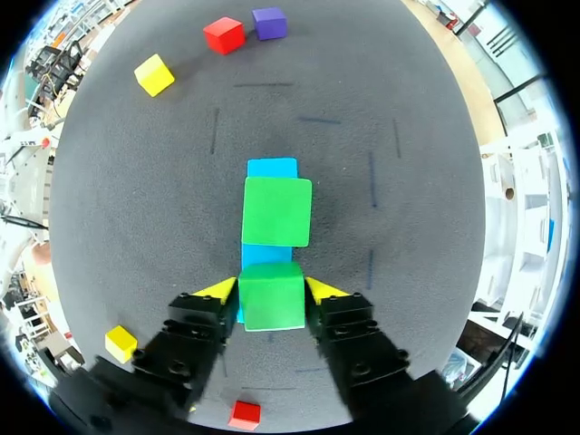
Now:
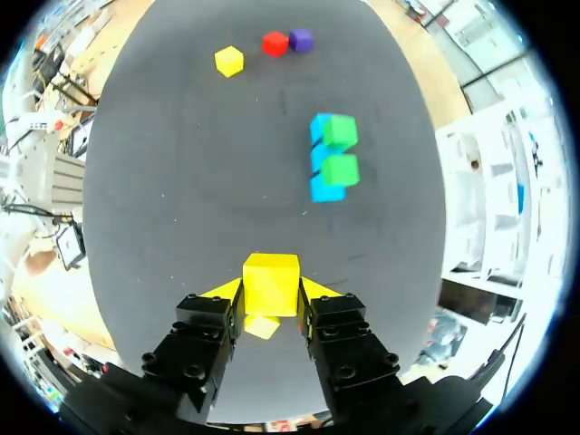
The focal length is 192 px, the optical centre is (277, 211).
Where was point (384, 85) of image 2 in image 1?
[412, 88]
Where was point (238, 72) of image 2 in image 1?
[167, 87]
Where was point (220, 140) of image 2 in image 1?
[129, 195]
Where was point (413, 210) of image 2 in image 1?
[427, 306]
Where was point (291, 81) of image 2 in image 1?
[236, 87]
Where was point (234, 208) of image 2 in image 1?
[144, 289]
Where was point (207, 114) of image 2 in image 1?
[121, 156]
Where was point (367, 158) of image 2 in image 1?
[362, 230]
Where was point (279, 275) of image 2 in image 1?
moved
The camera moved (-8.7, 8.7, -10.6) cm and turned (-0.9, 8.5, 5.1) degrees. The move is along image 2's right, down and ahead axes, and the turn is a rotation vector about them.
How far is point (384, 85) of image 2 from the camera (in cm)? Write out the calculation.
In image 1: (412, 88)
Lens distortion: too large to triangulate
Estimated depth ≈ 26.5 cm
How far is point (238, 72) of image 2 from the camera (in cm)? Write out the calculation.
In image 1: (167, 87)
Lens distortion: too large to triangulate
Estimated depth ≈ 22.6 cm
